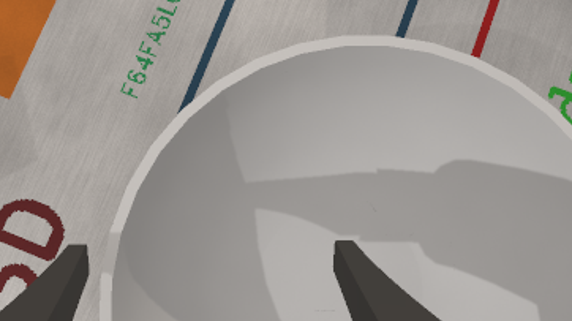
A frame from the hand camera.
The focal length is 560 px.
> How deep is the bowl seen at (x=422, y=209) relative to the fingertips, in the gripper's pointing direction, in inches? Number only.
1.9
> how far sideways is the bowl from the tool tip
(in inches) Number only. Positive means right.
2.9
